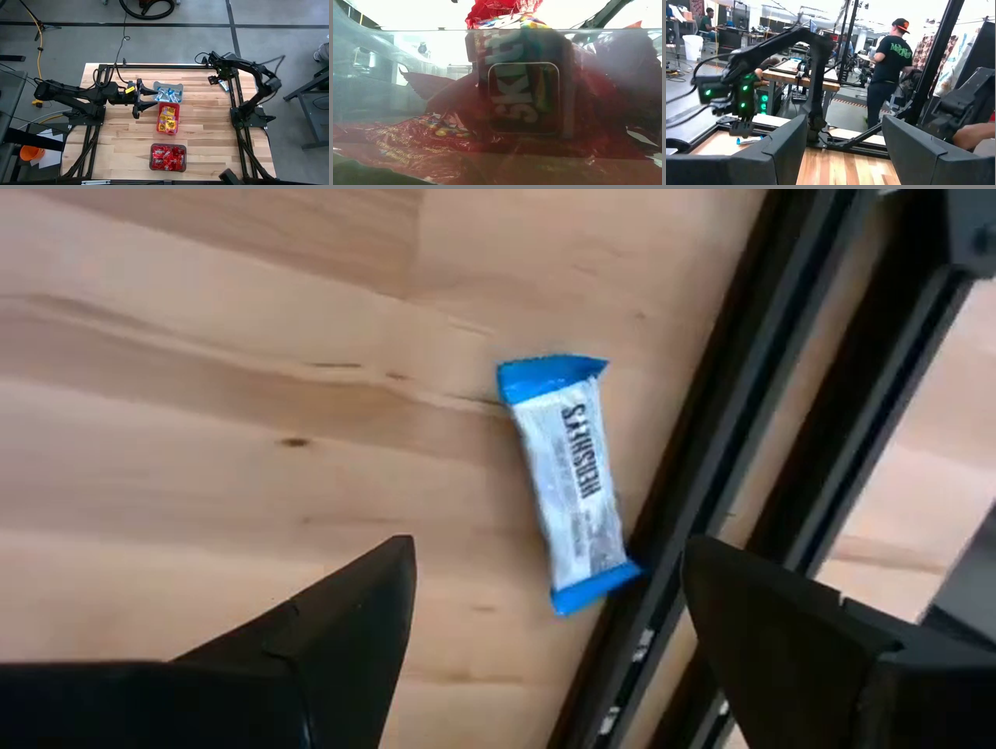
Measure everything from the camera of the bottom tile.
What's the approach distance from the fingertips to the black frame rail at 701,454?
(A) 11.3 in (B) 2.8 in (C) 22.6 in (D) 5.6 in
B
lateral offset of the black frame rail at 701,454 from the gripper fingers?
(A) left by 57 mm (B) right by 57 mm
B
